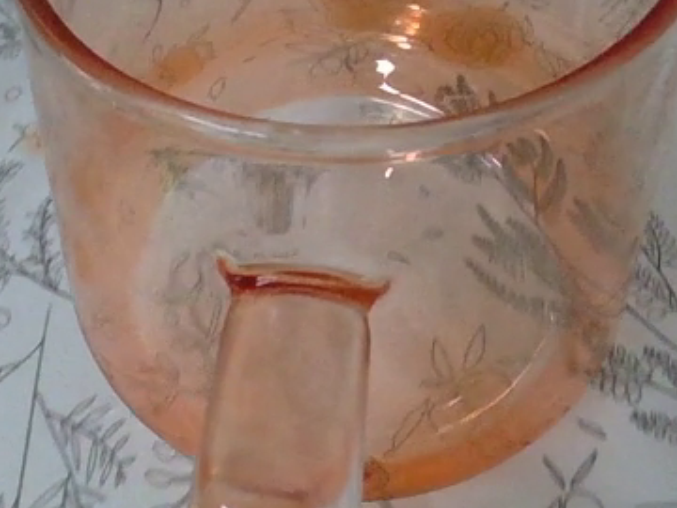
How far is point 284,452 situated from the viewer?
0.065 metres

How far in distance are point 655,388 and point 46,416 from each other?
0.122m

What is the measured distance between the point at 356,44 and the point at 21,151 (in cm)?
10.5

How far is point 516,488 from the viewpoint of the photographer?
0.128 meters

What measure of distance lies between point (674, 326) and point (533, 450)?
0.036 metres

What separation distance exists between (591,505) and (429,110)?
0.317 feet

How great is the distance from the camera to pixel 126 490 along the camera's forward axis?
5.53 inches

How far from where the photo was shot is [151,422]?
0.141 meters

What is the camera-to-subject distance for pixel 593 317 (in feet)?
0.457

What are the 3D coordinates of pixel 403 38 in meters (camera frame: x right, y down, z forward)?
(0.015, -0.052, 0.182)

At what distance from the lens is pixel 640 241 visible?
0.150 metres

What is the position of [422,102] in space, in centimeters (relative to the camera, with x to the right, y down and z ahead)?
(2.0, -3.6, 18.0)

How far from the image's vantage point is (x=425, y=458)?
0.125 m

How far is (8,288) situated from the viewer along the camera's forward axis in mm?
180

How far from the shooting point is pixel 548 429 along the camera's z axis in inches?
5.22

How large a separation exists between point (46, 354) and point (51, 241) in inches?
1.39

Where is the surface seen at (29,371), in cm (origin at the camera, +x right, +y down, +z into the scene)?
(-7.2, 2.7, 16.2)
